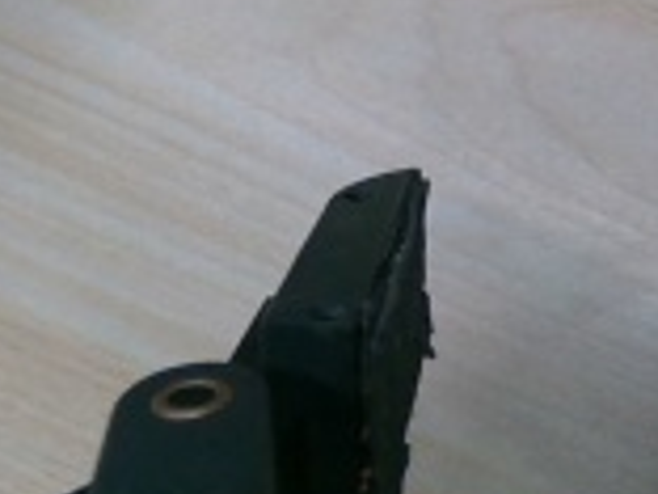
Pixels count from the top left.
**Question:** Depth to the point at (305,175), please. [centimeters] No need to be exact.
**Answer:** Its depth is about 14 centimeters.

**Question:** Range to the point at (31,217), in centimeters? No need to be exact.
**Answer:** It's about 15 centimeters away.

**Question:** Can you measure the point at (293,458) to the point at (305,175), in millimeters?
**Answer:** Around 70 millimeters.

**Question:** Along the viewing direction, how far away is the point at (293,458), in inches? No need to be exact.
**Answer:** About 3 inches from the camera.

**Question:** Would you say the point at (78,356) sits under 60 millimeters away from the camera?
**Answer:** Nope

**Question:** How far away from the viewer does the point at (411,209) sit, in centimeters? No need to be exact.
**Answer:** 9 centimeters from the camera.

